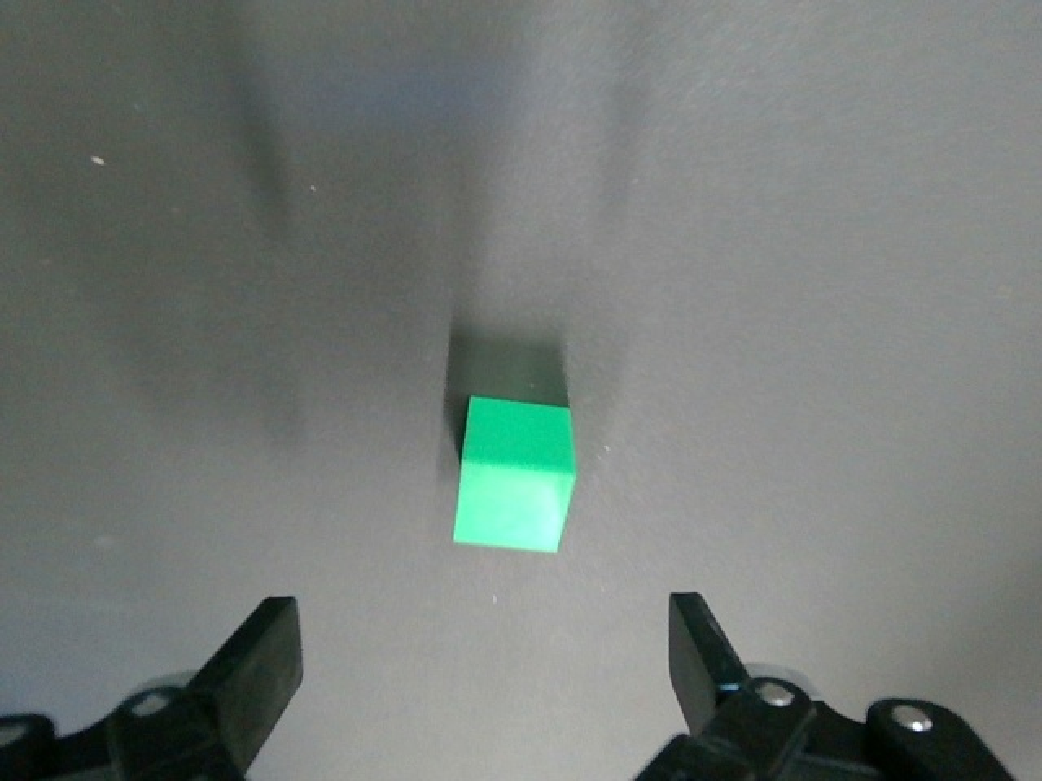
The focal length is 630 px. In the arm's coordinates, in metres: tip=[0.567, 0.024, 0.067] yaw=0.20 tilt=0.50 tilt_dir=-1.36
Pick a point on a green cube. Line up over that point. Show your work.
Green cube: at (518, 448)
Spot straight below the gripper: (491, 528)
Offset right in the picture ≈ 0.009 m
Offset up in the picture ≈ 0.023 m
Picture right, in the arm's axes = (cos(yaw), sin(yaw)) = (cos(0.20), sin(0.20)) = (0.980, 0.199)
Picture up, in the arm's axes = (-sin(yaw), cos(yaw)) = (-0.199, 0.980)
Move = offset right * picture right + offset up * picture up = 0.009 * (0.980, 0.199) + 0.023 * (-0.199, 0.980) = (0.004, 0.024) m
Goal = tip + move = (0.567, 0.024) + (0.004, 0.024) = (0.571, 0.048) m
Distance to move = sqrt(0.004^2 + 0.024^2) = 0.024 m
Already lined up (within 0.02 m)? 0.024 >= 0.02, so no
